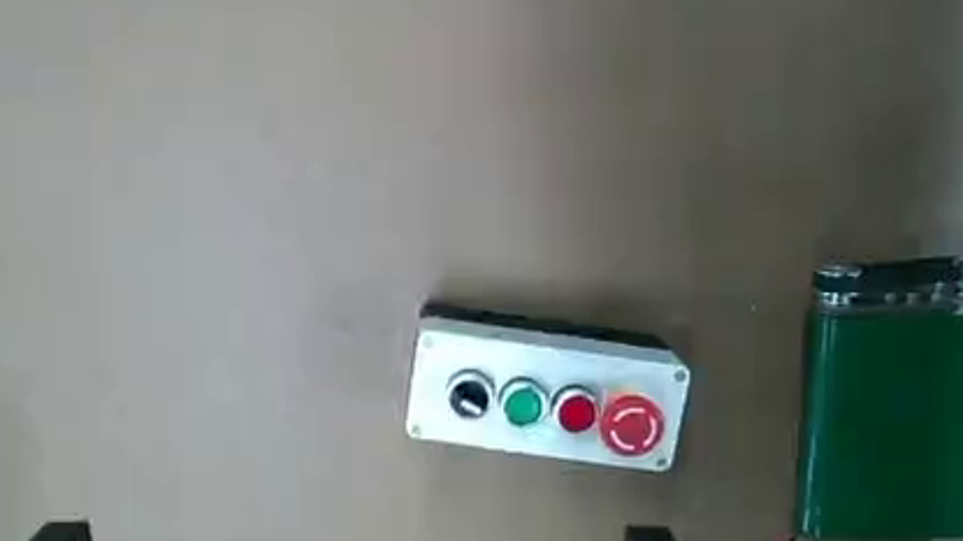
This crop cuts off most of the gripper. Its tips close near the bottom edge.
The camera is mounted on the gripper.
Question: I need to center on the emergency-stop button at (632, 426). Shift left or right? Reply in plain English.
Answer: I'd say right.

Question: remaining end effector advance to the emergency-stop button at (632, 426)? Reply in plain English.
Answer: Looks like 38.0 centimeters.

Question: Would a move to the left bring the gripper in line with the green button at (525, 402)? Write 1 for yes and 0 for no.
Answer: 0

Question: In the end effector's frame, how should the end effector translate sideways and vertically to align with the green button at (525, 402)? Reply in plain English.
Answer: The alignment correction needed for the green button at (525, 402) in the gripper's frame is 7.1 centimeters to the right and 9.4 centimeters down.

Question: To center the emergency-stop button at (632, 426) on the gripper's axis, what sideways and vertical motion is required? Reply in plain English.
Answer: Go 13.5 centimeters to the right and 10.6 centimeters down.

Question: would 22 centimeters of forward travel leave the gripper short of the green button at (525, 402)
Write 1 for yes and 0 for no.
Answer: 1

